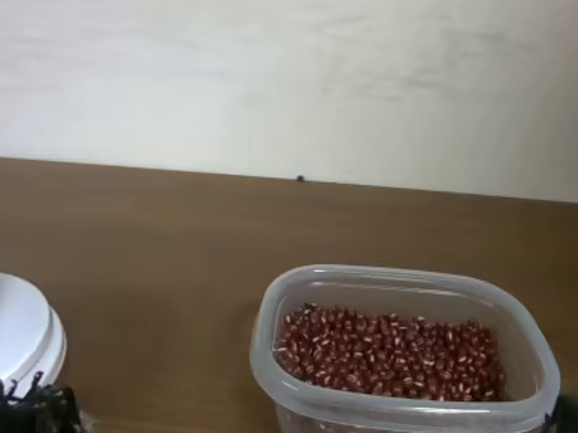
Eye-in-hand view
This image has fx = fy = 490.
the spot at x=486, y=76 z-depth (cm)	56.0
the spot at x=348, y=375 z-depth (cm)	26.7
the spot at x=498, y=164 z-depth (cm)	60.5
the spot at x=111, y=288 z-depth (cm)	41.0
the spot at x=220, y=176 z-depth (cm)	63.3
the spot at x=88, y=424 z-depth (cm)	29.0
